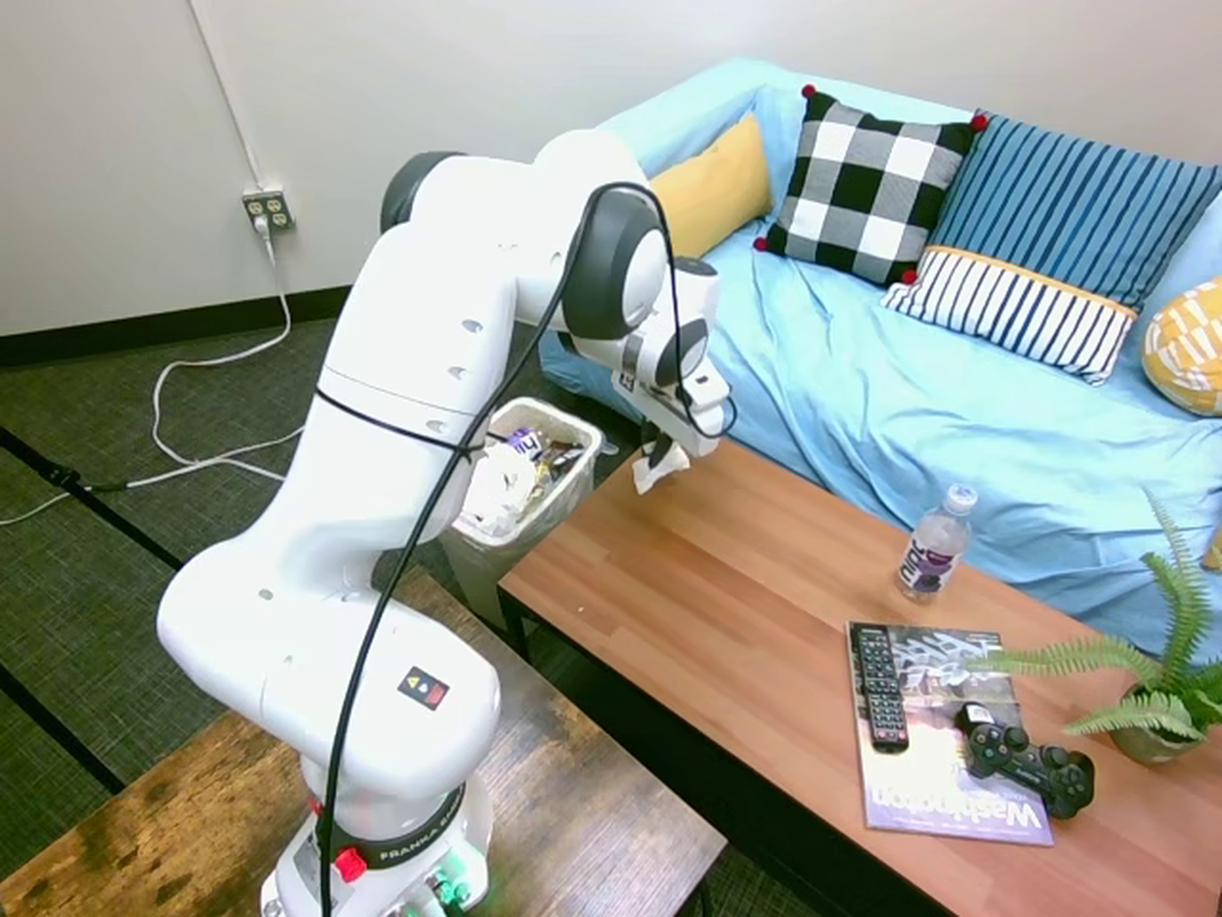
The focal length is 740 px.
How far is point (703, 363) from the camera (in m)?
1.016
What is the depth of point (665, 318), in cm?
88.5
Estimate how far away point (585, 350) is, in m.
0.926
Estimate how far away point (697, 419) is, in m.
1.000
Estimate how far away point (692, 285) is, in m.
0.909
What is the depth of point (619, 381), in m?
1.125
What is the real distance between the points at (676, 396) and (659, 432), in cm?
11.1
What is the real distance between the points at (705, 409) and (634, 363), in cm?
15.4
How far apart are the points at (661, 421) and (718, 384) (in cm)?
11.1
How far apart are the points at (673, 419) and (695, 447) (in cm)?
5.5
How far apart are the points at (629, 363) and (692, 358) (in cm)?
7.8
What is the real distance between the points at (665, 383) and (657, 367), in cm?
2.9
